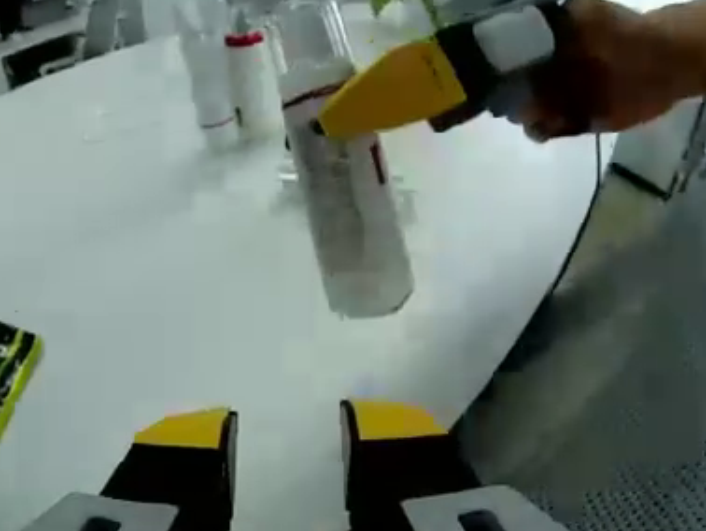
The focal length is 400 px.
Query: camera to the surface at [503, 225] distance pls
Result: It's roughly 0.343 m from the lens.
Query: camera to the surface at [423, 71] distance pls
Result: It's roughly 0.110 m from the lens.
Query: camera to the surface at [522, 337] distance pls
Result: It's roughly 0.263 m from the lens.
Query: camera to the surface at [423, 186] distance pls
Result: It's roughly 0.381 m from the lens.
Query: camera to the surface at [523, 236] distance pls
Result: It's roughly 0.332 m from the lens.
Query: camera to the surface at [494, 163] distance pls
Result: It's roughly 0.425 m from the lens.
